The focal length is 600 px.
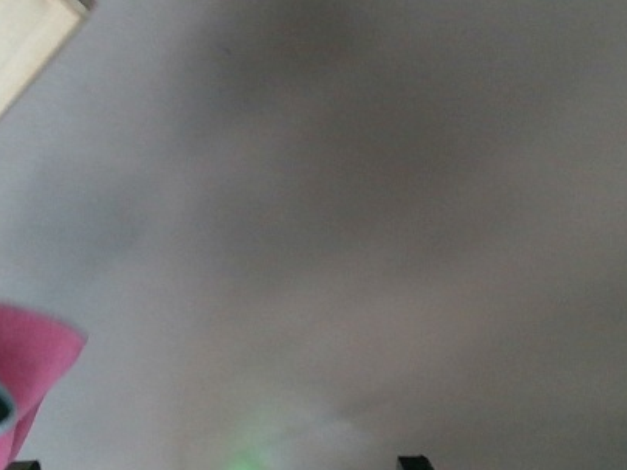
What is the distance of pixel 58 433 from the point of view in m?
0.831

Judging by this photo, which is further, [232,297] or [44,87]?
[232,297]

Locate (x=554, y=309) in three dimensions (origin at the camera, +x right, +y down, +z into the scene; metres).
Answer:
(0.225, 0.070, 0.579)

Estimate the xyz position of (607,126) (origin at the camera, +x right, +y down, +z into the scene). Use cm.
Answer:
(21.2, -7.9, 45.4)

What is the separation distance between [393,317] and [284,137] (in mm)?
227

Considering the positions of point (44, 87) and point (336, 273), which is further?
point (336, 273)

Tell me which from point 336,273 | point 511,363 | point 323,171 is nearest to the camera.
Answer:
point 323,171

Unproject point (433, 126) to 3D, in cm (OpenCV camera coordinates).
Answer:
(9.0, -8.2, 46.4)

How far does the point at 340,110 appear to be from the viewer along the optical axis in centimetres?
46.2

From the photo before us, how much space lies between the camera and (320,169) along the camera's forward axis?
0.499m

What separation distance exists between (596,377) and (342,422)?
0.287 metres

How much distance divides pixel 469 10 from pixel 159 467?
75.0 centimetres

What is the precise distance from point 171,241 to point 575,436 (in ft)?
1.682

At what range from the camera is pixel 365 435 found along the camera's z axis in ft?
2.464

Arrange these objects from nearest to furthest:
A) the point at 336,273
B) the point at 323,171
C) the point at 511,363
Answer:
1. the point at 323,171
2. the point at 336,273
3. the point at 511,363

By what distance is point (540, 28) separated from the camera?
1.349 ft

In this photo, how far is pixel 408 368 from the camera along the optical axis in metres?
0.656

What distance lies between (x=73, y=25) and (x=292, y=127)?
0.583ft

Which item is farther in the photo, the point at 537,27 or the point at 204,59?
the point at 204,59

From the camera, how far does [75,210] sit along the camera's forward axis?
549 mm

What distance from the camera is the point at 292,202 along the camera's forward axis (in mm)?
523

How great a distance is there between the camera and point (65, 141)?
1.639 feet

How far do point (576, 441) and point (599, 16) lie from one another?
50.8 cm
